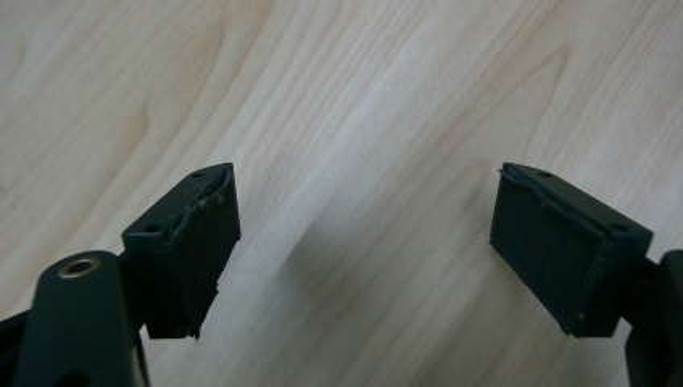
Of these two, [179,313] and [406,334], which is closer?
[179,313]

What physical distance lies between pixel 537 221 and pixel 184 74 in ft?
0.484

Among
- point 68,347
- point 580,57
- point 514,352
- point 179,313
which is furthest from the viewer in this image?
point 580,57

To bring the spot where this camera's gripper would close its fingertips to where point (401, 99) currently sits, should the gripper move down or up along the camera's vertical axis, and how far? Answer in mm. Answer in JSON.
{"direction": "up", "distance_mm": 36}

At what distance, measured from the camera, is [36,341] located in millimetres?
50

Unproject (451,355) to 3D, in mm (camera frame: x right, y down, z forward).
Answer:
(31, 45, 97)

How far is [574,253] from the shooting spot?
2.66 inches

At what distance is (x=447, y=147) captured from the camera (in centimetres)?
11.6

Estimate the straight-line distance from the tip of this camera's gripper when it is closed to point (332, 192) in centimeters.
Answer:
1.6

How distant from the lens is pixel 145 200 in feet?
0.449

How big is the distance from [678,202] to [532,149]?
0.040 m

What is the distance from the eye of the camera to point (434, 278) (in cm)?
10.5

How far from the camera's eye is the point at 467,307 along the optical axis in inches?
3.94

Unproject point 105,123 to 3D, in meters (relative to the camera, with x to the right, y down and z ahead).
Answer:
(-0.105, -0.031, 0.154)

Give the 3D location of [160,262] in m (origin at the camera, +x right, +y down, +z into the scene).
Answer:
(-0.034, 0.013, 0.066)

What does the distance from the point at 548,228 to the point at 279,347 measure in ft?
0.271

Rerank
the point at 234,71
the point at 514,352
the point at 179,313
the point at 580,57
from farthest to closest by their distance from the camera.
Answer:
1. the point at 234,71
2. the point at 580,57
3. the point at 514,352
4. the point at 179,313

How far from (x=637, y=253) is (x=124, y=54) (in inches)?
7.99

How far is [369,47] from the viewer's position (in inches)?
5.33

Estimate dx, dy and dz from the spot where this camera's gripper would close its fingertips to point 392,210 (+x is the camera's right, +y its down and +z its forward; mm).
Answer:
(7, 3, 2)

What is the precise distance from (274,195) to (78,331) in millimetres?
78

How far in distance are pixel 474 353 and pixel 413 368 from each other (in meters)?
0.017

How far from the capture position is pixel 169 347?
11.6 cm

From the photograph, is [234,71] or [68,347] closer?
[68,347]

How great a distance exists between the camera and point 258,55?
0.482 feet

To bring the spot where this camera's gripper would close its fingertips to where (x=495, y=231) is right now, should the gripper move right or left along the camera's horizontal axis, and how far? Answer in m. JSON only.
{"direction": "right", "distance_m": 0.034}

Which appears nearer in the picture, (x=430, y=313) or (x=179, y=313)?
(x=179, y=313)
